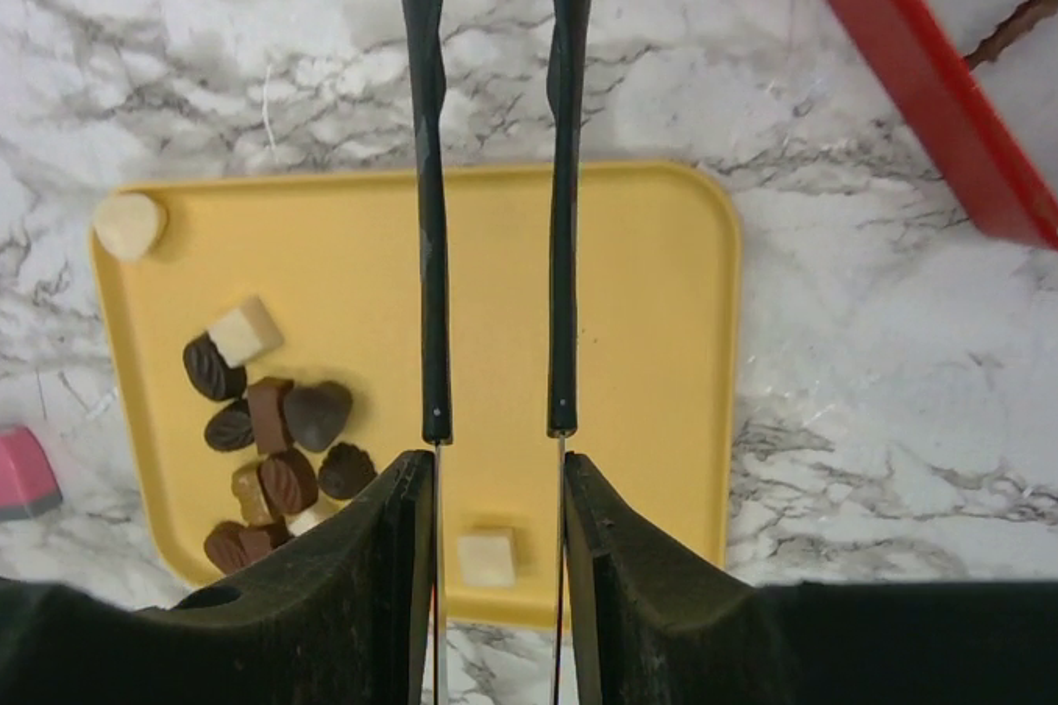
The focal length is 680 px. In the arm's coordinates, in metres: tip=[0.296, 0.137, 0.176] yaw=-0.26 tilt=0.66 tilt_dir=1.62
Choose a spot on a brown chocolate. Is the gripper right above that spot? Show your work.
Brown chocolate: pixel (219, 381)
Going straight down, the gripper lands at: (595, 335)
Gap right in the image ~ -0.184 m
Gap up in the image ~ -0.026 m
Image right, in the arm's axes = (cos(yaw), sin(yaw)) = (cos(-0.26), sin(-0.26)) = (0.966, -0.257)
Image up, in the arm's axes = (-sin(yaw), cos(yaw)) = (0.257, 0.966)
Move = gap right * image right + gap up * image up = -0.184 * (0.966, -0.257) + (-0.026) * (0.257, 0.966) = (-0.184, 0.022) m
Target = tip + move = (0.296, 0.137) + (-0.184, 0.022) = (0.112, 0.159) m
Length of the move = sqrt((-0.184)**2 + 0.022**2) = 0.185 m
Lined up (within 0.02 m)? 0.185 >= 0.02, so no
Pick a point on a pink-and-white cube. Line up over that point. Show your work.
Pink-and-white cube: pixel (7, 474)
Going straight down, the gripper lands at: (595, 335)
Gap right in the image ~ -0.328 m
Gap up in the image ~ -0.086 m
Image right, in the arm's axes = (cos(yaw), sin(yaw)) = (cos(-0.26), sin(-0.26)) = (0.966, -0.257)
Image up, in the arm's axes = (-sin(yaw), cos(yaw)) = (0.257, 0.966)
Move = gap right * image right + gap up * image up = -0.328 * (0.966, -0.257) + (-0.086) * (0.257, 0.966) = (-0.339, 0.001) m
Target = tip + move = (0.296, 0.137) + (-0.339, 0.001) = (-0.043, 0.138) m
Length of the move = sqrt((-0.339)**2 + 0.001**2) = 0.339 m
Lined up to begin with (within 0.02 m)? 0.339 >= 0.02, so no
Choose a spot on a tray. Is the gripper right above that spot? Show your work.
Tray: pixel (301, 240)
Going straight down, the gripper lands at: (595, 335)
Gap right in the image ~ -0.138 m
Gap up in the image ~ 0.041 m
Image right, in the arm's axes = (cos(yaw), sin(yaw)) = (cos(-0.26), sin(-0.26)) = (0.966, -0.257)
Image up, in the arm's axes = (-sin(yaw), cos(yaw)) = (0.257, 0.966)
Move = gap right * image right + gap up * image up = -0.138 * (0.966, -0.257) + 0.041 * (0.257, 0.966) = (-0.123, 0.075) m
Target = tip + move = (0.296, 0.137) + (-0.123, 0.075) = (0.173, 0.212) m
Length of the move = sqrt((-0.123)**2 + 0.075**2) = 0.144 m
Lined up (within 0.02 m)? 0.144 >= 0.02, so no
